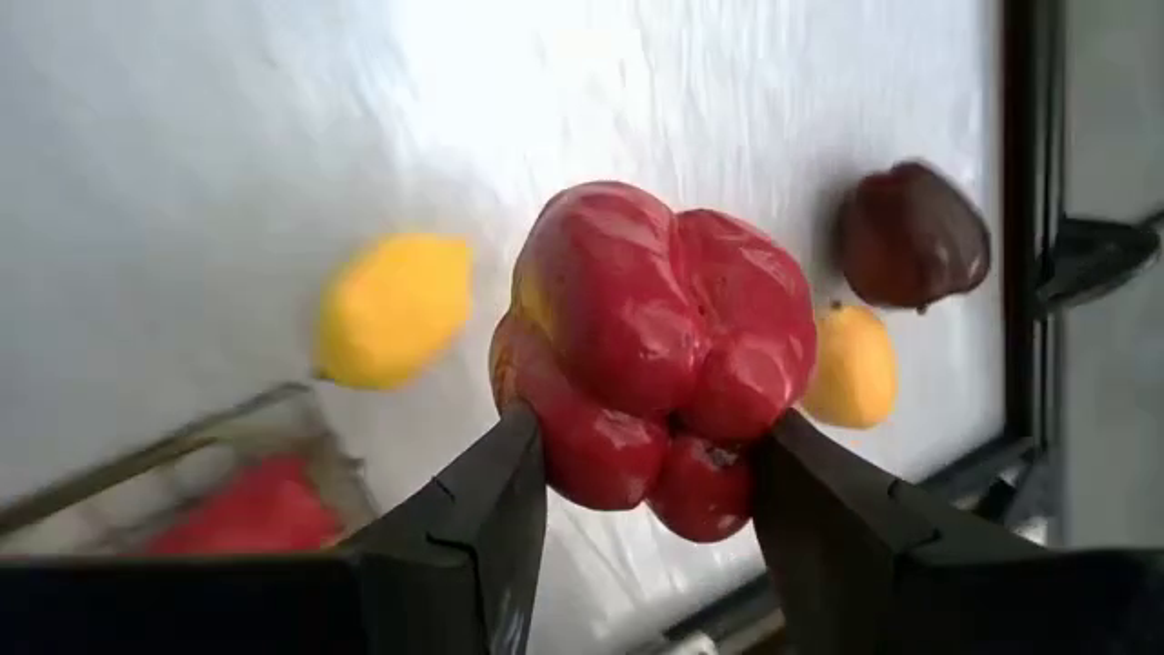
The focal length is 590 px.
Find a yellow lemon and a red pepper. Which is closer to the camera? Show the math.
Yellow lemon: pixel (393, 308), depth ≈ 22.0 cm
Red pepper: pixel (657, 333), depth ≈ 9.4 cm
Comparison: 9.4 < 22.0
Closer to the camera: red pepper
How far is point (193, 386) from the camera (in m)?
0.240
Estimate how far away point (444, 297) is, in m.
0.232
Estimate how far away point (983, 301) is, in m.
0.411
